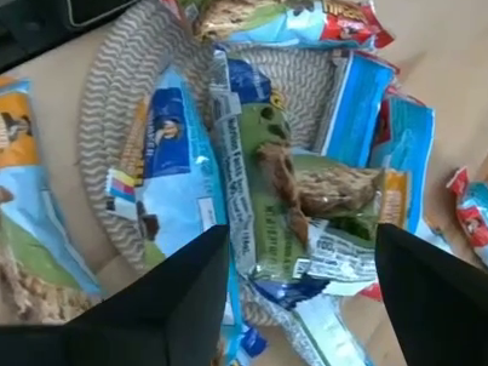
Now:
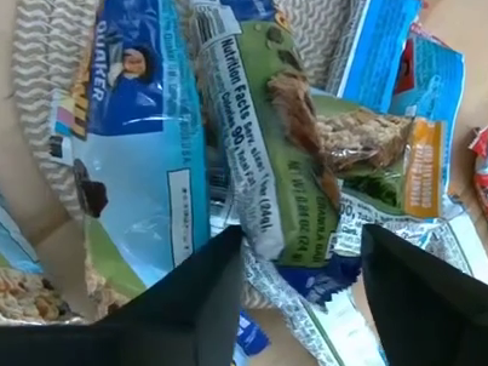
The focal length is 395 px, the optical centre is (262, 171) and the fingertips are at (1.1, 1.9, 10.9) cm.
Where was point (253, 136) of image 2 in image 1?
[242, 188]
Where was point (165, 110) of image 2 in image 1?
[191, 159]
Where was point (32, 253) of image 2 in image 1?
[94, 279]
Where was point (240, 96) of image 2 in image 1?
[236, 159]
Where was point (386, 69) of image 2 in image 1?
[364, 127]
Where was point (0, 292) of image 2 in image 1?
[74, 307]
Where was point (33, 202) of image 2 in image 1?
[92, 242]
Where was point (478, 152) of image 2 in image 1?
[456, 190]
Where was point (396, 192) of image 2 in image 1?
[369, 228]
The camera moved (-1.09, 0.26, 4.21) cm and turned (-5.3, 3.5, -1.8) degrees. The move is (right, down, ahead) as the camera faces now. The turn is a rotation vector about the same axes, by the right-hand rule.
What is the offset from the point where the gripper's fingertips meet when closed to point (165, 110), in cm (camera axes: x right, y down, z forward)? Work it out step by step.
Same point in image 1: (191, 159)
Lens distortion: small
With the camera's turn undone = (191, 159) rotated by (5.3, -3.5, 1.8) degrees = (166, 119)
Parallax in y = 119 - 110 = 9 px, too small to triangulate
Depth by eye ≈ 9.2 cm
Right of the camera = (x - centre x) × depth / focal length = (165 - 262) × 9.2 / 395 = -2.3 cm
Down from the camera = (y - centre y) × depth / focal length = (110 - 171) × 9.2 / 395 = -1.4 cm
From the fingertips = (right, down, depth) - fingertips = (-2.3, -1.4, 9.2) - (1.1, 1.9, 10.9) = (-3.4, -3.3, -1.7) cm
Between the fingers? no
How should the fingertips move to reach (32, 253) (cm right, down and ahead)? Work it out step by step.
Same point in image 1: (94, 279)
Lens distortion: small
With the camera's turn undone = (94, 279) rotated by (5.3, -3.5, 1.8) degrees = (66, 237)
Parallax in x = 66 - 32 = 34 px
Pixels from centre = 66 - 262 = -196 px
Depth = (focal length × move right - pixels from centre × move ahead) / parallax = (395 × (-1.09) - (-196) × 4.21) / 34 = (-430.55 - (-825.16)) / 34 = 394.61 / 34 = 11.6 cm
Right of the camera = (x - centre x) × depth / focal length = (32 - 262) × 11.6 / 395 = -6.8 cm
Down from the camera = (y - centre y) × depth / focal length = (253 - 171) × 11.6 / 395 = 2.4 cm
From the fingertips = (right, down, depth) - fingertips = (-6.8, 2.4, 11.6) - (1.1, 1.9, 10.9) = (-7.9, 0.5, 0.7) cm
Between the fingers? no
